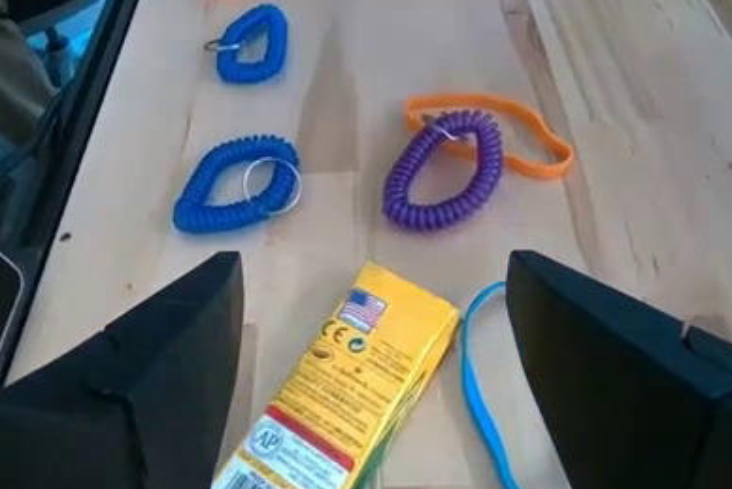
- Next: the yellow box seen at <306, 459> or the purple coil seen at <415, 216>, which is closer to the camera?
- The yellow box is in front.
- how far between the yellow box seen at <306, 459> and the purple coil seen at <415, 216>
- I'd say 9.9 cm.
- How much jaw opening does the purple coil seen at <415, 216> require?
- Somewhere near 3.9 cm.
